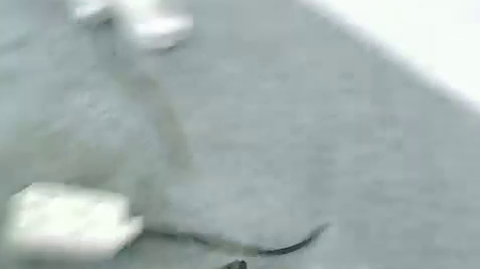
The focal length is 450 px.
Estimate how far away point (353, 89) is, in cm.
38.9
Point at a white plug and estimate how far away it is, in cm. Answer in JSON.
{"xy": [55, 219], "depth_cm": 21.9}
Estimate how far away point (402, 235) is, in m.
0.327
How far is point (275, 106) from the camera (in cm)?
34.1
